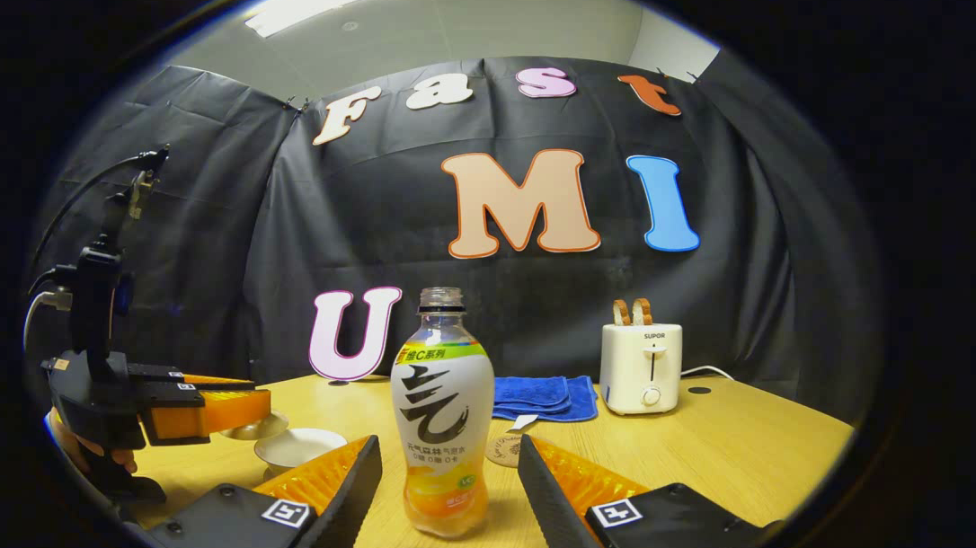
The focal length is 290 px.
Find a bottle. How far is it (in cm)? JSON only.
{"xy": [443, 412], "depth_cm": 15.1}
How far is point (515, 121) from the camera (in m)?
0.659
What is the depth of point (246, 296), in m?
0.831
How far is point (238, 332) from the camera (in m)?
0.804
